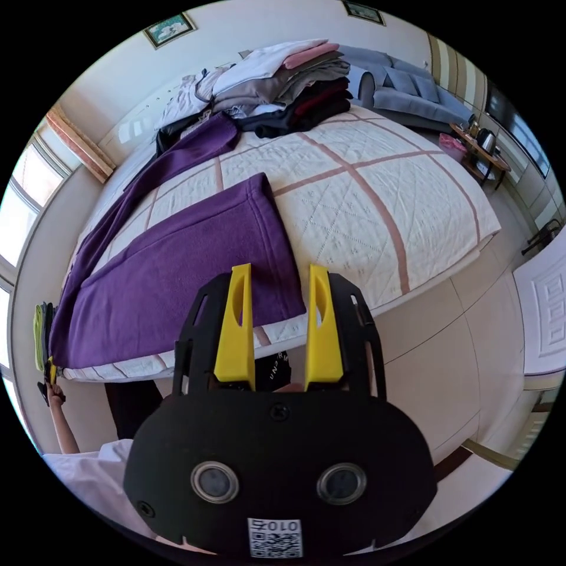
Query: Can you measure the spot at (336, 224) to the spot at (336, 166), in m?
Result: Approximately 0.095 m.
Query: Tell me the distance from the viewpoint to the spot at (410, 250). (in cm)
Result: Approximately 14.0 cm.
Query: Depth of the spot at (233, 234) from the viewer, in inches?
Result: Approximately 6.2 in.
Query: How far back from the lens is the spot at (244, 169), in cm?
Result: Approximately 21.7 cm.
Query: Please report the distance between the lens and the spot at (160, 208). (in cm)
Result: Approximately 24.4 cm.
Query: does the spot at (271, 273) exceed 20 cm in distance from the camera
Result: No.
